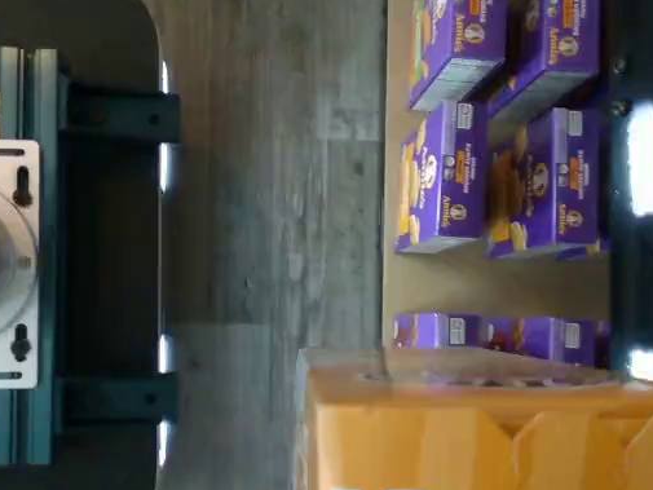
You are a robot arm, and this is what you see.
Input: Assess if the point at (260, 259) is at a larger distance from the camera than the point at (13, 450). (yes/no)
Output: Yes
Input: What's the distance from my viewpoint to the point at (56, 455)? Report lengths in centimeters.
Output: The camera depth at the point at (56, 455) is 64.0 centimetres.
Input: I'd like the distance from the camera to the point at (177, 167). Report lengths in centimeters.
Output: Looking through the camera, the point at (177, 167) is about 102.8 centimetres away.
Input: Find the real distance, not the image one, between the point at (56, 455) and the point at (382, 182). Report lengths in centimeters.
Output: The point at (382, 182) lies at a distance from the point at (56, 455) of about 57.2 centimetres.
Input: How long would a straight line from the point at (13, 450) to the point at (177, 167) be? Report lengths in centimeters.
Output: A string stretched from the point at (13, 450) to the point at (177, 167) would measure 50.5 centimetres.
